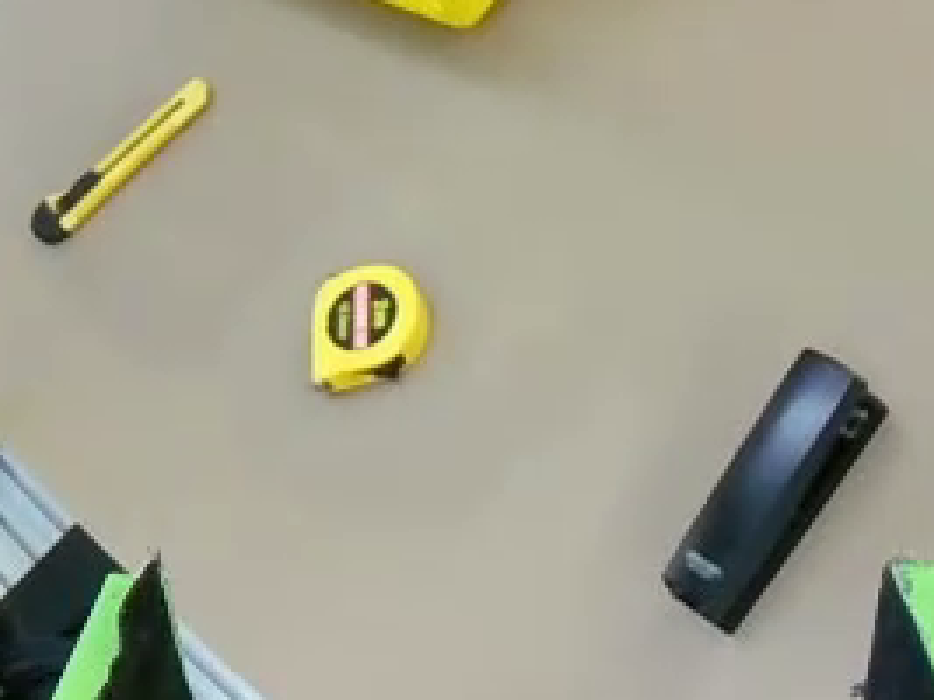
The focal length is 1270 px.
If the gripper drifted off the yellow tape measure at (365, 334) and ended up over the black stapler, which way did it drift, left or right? right
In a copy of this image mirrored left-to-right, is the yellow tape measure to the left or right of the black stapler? right
